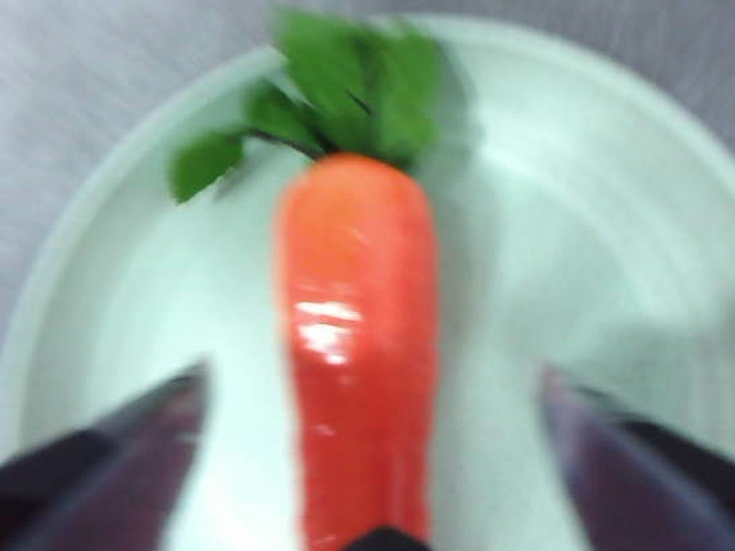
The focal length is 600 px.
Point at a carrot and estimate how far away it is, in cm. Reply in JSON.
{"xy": [355, 237], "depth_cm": 13.8}
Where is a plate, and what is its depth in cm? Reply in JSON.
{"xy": [612, 250], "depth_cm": 16.2}
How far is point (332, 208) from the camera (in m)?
0.141
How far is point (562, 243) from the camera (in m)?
0.165
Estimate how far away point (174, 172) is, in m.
0.173
